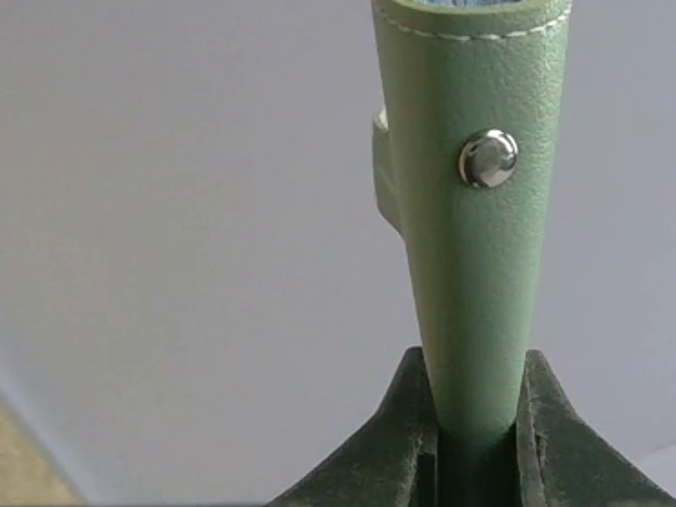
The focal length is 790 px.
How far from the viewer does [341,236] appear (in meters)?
0.672

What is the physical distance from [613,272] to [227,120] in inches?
14.00

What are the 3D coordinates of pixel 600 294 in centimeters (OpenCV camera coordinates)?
(24.2, 3.7, 69.7)

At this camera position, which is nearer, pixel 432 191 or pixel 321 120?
pixel 432 191

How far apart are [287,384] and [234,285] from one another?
11.1cm

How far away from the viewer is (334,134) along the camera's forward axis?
24.94 inches

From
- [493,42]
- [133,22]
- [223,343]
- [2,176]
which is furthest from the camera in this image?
[223,343]

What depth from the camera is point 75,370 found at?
72.5 cm

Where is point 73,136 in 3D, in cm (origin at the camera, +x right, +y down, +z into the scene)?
(-19.3, -8.7, 63.6)

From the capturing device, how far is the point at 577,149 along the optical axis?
63.6 centimetres

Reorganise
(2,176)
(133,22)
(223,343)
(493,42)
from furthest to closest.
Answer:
(223,343), (2,176), (133,22), (493,42)

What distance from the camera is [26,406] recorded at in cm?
73.3

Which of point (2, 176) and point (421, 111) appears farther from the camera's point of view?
point (2, 176)

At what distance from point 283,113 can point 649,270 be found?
0.351 m

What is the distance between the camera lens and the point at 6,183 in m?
0.652

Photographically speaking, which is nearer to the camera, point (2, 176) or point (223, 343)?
point (2, 176)

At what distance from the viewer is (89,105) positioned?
2.053 ft

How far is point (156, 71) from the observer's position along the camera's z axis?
2.014 feet

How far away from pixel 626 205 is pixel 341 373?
29.8cm

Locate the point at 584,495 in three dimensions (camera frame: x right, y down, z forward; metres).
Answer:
(0.025, 0.025, 0.076)

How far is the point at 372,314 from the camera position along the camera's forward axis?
70.4 cm

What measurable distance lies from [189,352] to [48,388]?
12.5 centimetres

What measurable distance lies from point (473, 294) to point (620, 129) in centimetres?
58.5
